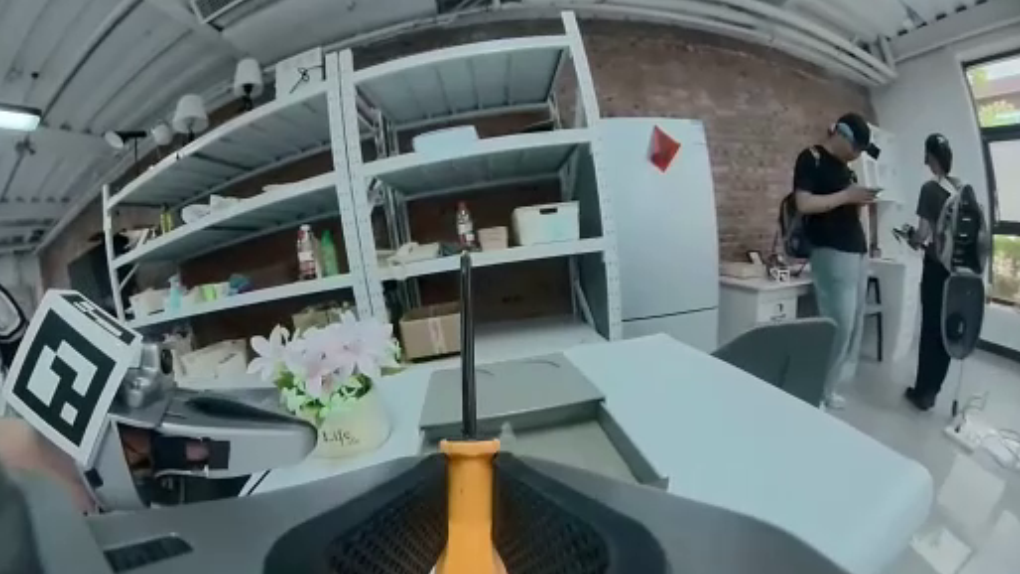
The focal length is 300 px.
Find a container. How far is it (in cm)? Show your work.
Position in the image: (540, 223)
Edges: (512, 227), (577, 220)
Span in pixels = sqrt((577 - 512)^2 + (227 - 220)^2) = 65 px
Physical span ≈ 25.3 cm
Distance from the camera = focal length * physical span / span in pixels = 300 * 25.3 / 65 = 116.8 cm
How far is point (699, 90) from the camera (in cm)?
146.6
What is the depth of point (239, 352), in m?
1.48
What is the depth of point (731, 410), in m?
0.33
